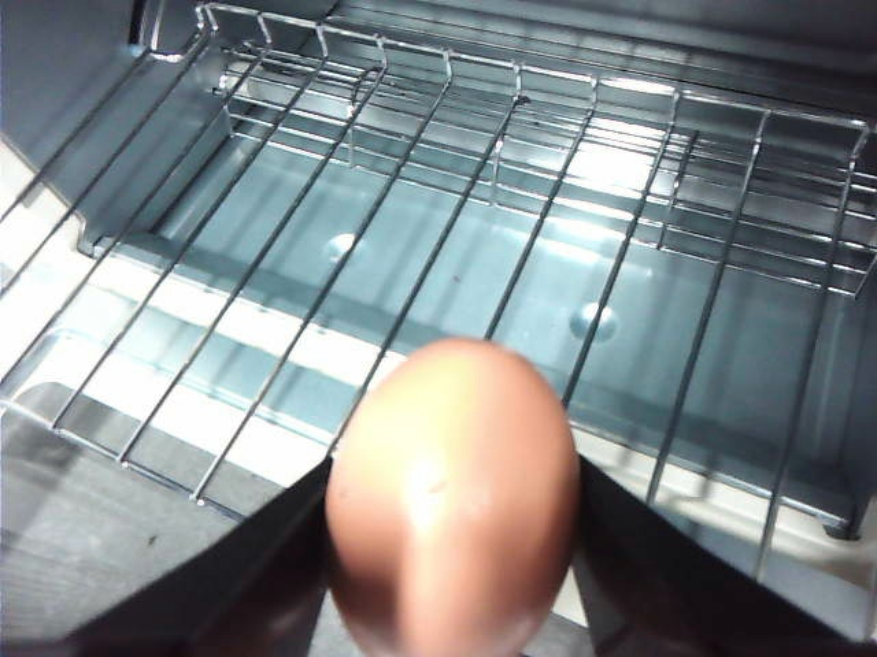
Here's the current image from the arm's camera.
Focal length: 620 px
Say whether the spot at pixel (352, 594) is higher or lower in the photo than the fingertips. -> lower
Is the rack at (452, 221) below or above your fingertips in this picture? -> above
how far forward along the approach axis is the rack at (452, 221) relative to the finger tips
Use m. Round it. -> about 0.12 m
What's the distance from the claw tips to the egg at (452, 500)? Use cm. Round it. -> about 4 cm
